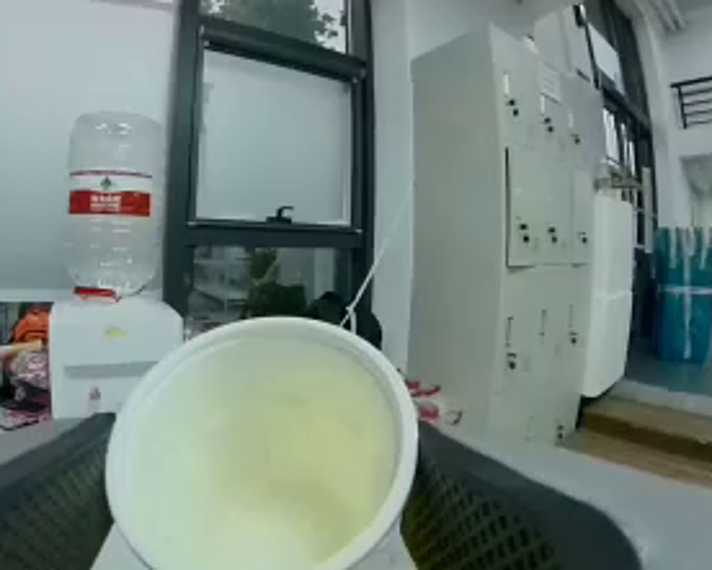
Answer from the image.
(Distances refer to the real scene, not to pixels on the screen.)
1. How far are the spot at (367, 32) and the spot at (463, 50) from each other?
~61 cm
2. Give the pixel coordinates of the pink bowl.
not in this picture
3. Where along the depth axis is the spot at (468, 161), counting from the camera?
~140 cm
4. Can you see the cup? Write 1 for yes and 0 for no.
1
